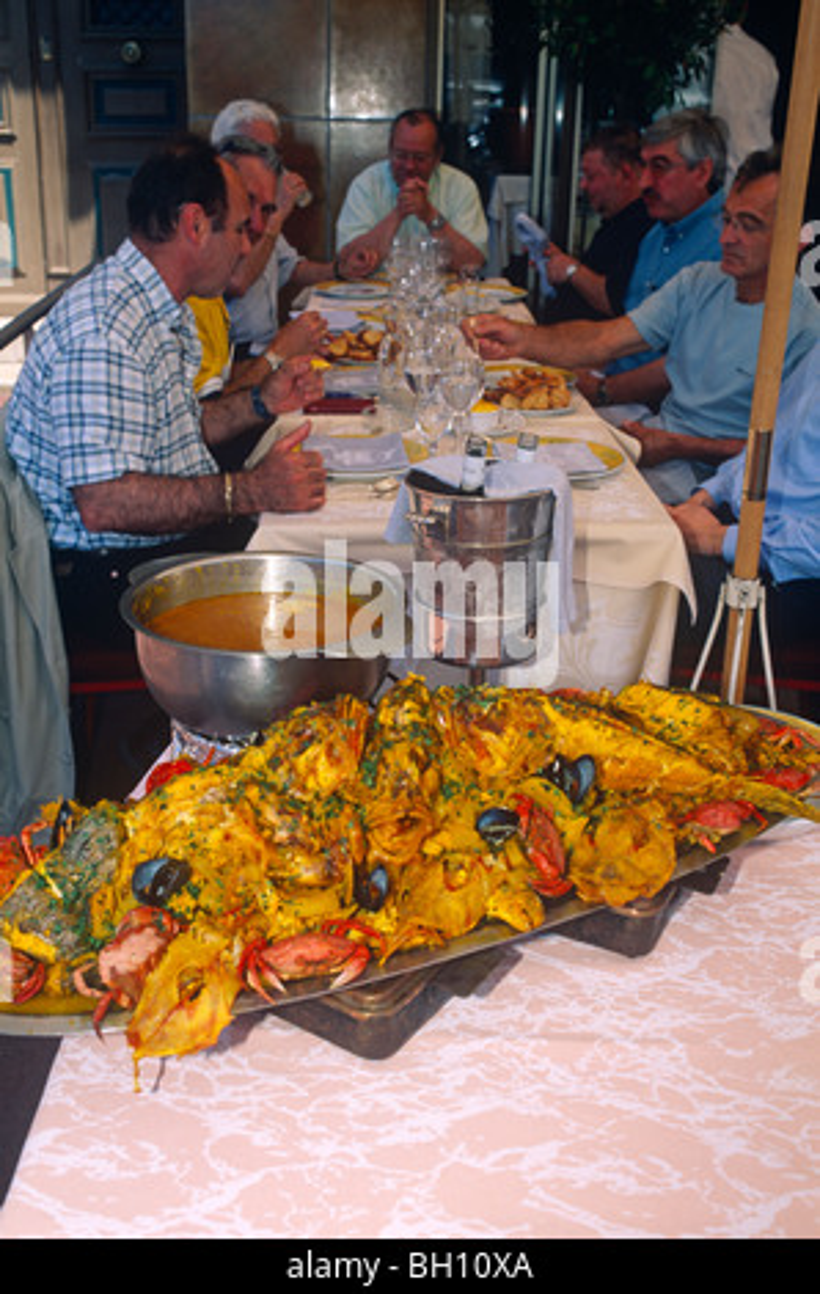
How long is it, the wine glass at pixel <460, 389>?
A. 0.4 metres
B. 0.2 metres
B
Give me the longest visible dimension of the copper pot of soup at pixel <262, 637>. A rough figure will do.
0.3 metres.
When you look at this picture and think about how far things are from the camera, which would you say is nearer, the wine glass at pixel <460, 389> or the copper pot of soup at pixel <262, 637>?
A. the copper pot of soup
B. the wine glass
A
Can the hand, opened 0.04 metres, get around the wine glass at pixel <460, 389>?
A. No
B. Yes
A
